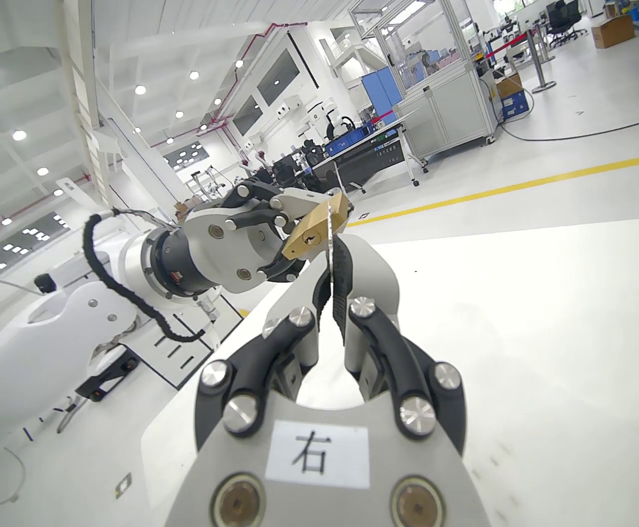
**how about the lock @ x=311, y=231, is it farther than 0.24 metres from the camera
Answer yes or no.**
No

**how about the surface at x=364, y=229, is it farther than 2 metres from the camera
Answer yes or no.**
Yes

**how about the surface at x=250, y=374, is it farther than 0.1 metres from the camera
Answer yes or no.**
No

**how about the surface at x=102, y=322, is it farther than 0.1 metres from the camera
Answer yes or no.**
Yes

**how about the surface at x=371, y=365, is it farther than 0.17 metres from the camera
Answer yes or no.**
No

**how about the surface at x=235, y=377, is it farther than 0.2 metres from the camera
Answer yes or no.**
No

